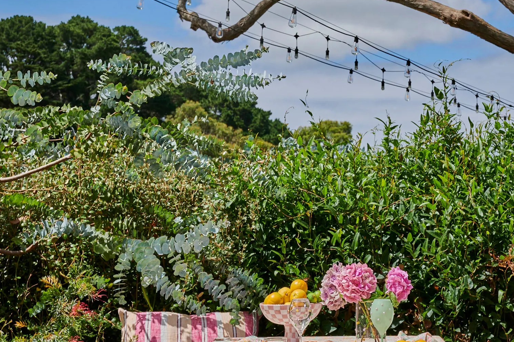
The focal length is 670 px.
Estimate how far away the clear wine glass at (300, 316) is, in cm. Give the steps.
Edges: (298, 298), (301, 340)
Actual size ≈ 16.4 cm
Size in pixels = sqrt((301 - 298)^2 + (340 - 298)^2) = 42 px
Distance = focal length * actual size / size in pixels = 670 * 16.4 / 42 = 261.6 cm
